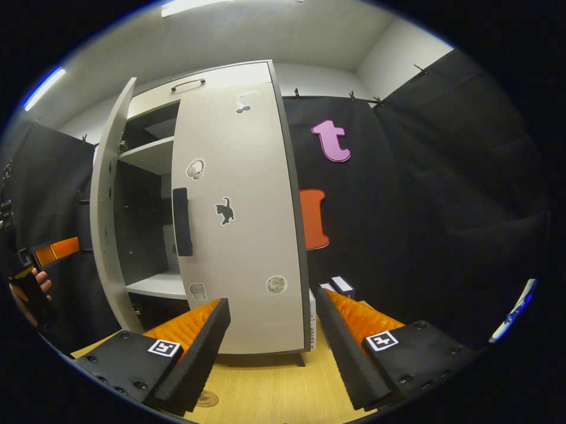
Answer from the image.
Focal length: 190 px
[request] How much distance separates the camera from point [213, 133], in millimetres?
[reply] Maybe 353 mm.
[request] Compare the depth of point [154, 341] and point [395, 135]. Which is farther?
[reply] Point [395, 135] is farther.
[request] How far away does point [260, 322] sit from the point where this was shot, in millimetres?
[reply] Roughly 325 mm.
